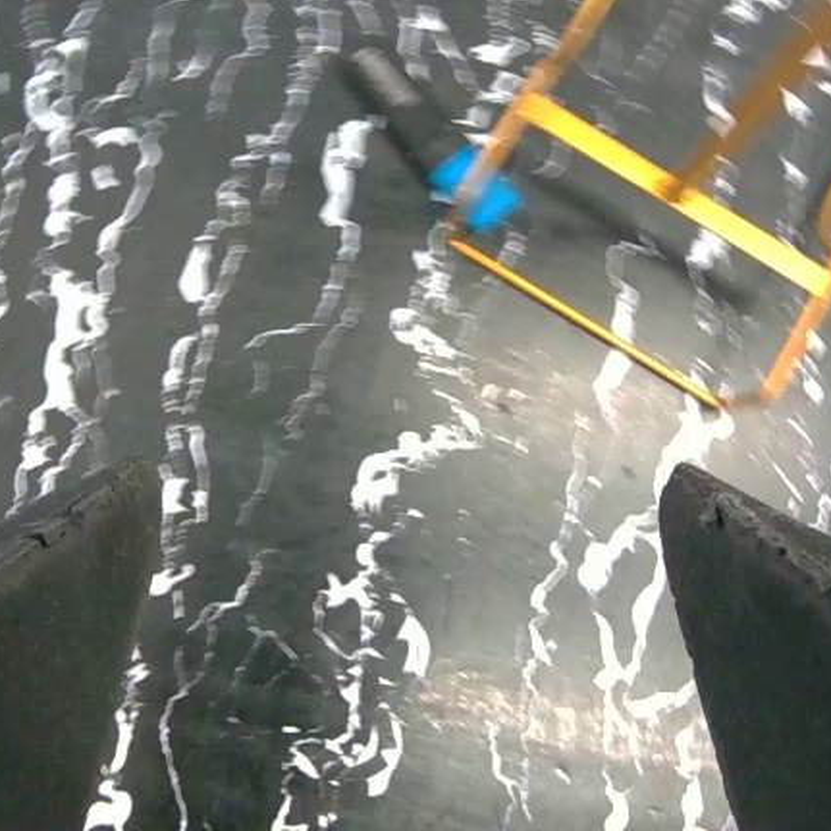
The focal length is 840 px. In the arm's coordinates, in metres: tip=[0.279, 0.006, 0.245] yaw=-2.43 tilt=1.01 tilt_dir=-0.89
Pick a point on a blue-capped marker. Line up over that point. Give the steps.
Blue-capped marker: pixel (421, 132)
Spot straight below the gripper: (395, 483)
Error right in the image ≈ 0.012 m
Error up in the image ≈ 0.159 m
Image right, in the arm's axes = (cos(yaw), sin(yaw)) = (cos(-2.43), sin(-2.43)) = (-0.757, -0.653)
Image up, in the arm's axes = (-sin(yaw), cos(yaw)) = (0.653, -0.757)
Move = error right × image right + error up × image up = 0.012 × (-0.757, -0.653) + 0.159 × (0.653, -0.757) = (0.095, -0.128) m
New position = tip + move = (0.279, 0.006) + (0.095, -0.128) = (0.374, -0.122) m
Distance to move = √(0.095² + (-0.128)²) = 0.159 m
Already lined up (within 0.02 m)? 0.159 ≥ 0.02, so no
